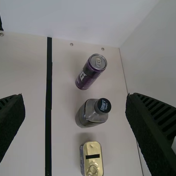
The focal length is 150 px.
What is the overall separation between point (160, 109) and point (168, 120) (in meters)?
0.010

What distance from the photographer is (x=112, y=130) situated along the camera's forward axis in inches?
20.60

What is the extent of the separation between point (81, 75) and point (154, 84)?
238mm

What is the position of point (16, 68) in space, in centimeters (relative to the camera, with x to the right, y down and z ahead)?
(-24.1, -6.7, 49.4)

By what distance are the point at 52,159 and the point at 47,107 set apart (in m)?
0.157

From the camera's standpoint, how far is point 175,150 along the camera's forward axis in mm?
62

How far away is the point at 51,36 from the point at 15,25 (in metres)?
0.132

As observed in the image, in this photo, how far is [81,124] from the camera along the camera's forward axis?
44.6 cm

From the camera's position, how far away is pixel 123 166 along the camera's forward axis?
48.7cm

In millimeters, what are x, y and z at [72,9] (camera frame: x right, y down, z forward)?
(-50, -257, 483)

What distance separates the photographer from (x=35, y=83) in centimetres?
49.6

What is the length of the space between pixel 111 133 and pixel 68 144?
6.15 inches

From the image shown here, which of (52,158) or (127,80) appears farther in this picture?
(127,80)

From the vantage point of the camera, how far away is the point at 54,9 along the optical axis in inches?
18.67

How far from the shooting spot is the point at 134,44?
59.0 centimetres

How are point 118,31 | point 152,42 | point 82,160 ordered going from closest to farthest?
point 82,160
point 152,42
point 118,31

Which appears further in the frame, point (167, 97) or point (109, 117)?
point (109, 117)

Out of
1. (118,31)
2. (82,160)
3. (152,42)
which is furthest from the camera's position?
(118,31)

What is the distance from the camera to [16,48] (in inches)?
20.49

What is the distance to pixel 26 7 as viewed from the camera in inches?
18.06

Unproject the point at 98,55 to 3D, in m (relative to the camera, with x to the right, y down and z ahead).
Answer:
(0.030, -0.096, 0.436)

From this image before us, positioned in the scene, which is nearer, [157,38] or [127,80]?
[157,38]

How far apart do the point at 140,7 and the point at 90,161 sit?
516mm
